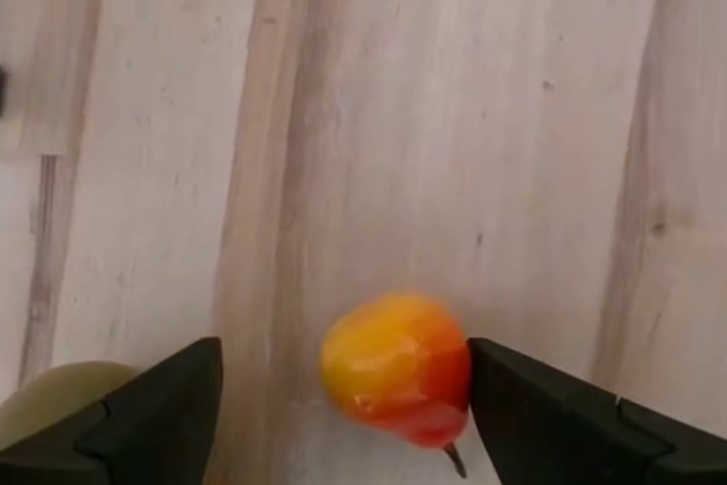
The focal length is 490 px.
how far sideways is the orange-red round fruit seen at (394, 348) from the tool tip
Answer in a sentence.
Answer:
The left-right offset of the orange-red round fruit seen at (394, 348) with respect to the end effector is 0.3 inches to the right.
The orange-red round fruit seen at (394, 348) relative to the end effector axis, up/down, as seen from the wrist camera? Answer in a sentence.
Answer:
The vertical component of the orange-red round fruit seen at (394, 348)'s offset from the gripper axis, in the wrist image, is 0.4 inches up.
